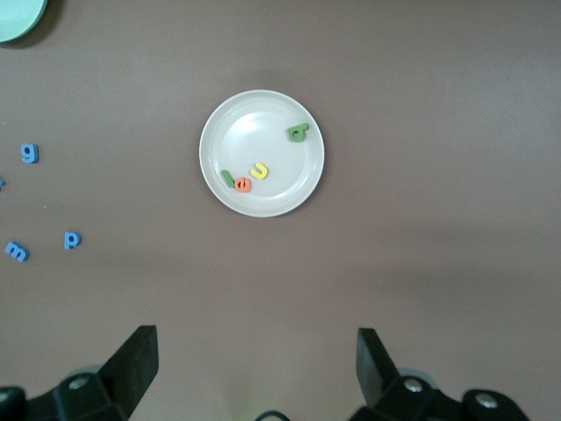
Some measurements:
I'd like to know the width of the beige plate. Report lengths in metres. Answer in JSON.

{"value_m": 0.201}

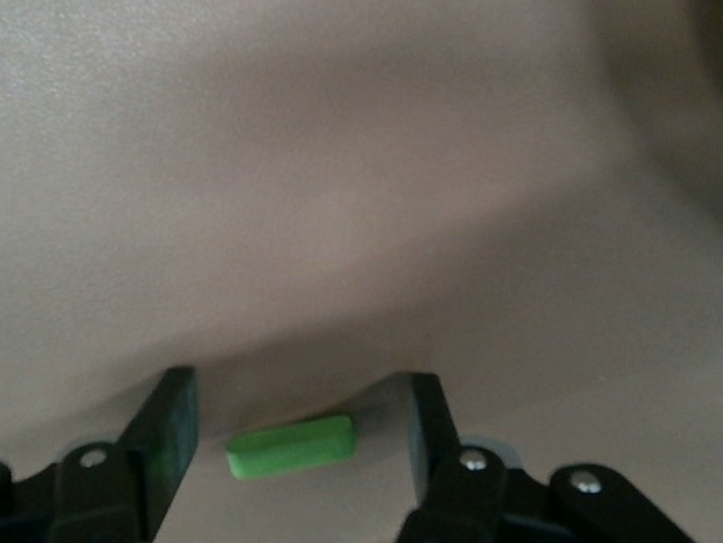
I'd like to know the width of the green bar. Report lengths in metres. Answer in JSON.

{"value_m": 0.011}

